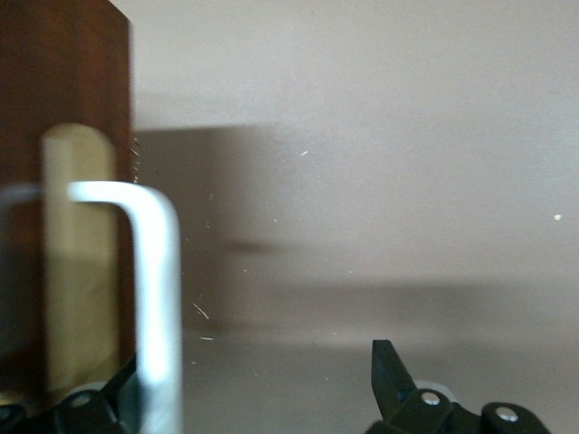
Estimate the real-world distance between the surface at (x=318, y=363) and the handle at (x=155, y=298).
A) 18.6 centimeters
B) 12.1 centimeters
C) 7.8 centimeters
D) 28.6 centimeters
A) 18.6 centimeters
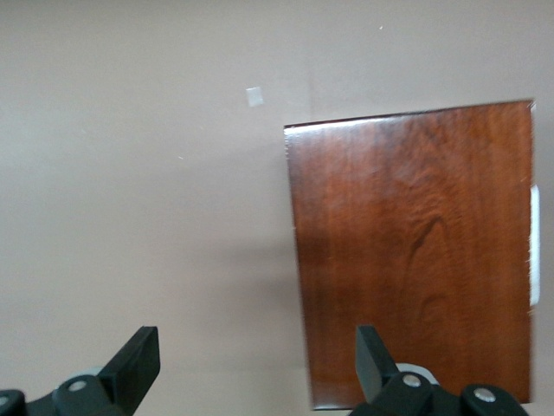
Estimate the real-world distance between the pale scrap at (x=254, y=95) and the box at (x=415, y=250).
A) 18.3 centimeters
B) 36.2 centimeters
C) 71.5 centimeters
D) 9.3 centimeters
B) 36.2 centimeters
